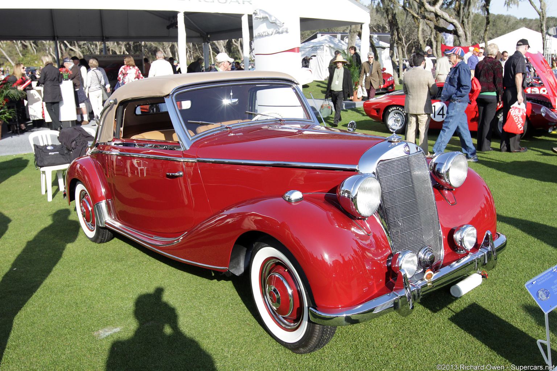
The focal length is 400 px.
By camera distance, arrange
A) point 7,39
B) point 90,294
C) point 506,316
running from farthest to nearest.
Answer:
point 7,39, point 90,294, point 506,316

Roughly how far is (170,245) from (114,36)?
18144 millimetres

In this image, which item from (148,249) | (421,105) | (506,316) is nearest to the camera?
(506,316)

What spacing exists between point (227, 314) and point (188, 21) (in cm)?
1748

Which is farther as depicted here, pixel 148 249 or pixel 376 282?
pixel 148 249

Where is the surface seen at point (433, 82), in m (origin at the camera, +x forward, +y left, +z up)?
(6.78, -2.62, 1.74)

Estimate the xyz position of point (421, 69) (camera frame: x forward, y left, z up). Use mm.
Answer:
(6863, -2442, 1990)

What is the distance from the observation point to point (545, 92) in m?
9.84

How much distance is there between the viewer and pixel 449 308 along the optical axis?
292 centimetres

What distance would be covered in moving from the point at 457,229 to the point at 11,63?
1650 inches

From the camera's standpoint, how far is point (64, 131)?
6.20 m

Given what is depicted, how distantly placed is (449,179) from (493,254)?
1.89 ft

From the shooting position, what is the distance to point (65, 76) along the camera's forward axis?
1100cm

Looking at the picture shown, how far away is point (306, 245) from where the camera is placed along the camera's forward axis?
221 centimetres

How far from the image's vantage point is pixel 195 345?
2676 millimetres

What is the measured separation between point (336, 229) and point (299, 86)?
7.15 ft

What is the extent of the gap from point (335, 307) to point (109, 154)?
2924 mm

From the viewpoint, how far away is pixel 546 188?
554 cm

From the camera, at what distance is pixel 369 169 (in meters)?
2.46

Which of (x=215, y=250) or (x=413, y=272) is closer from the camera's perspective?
(x=413, y=272)

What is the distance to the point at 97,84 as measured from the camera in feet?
34.9

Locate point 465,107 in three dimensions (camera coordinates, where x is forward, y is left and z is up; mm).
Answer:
(6723, -3125, 1306)

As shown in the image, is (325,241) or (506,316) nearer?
(325,241)
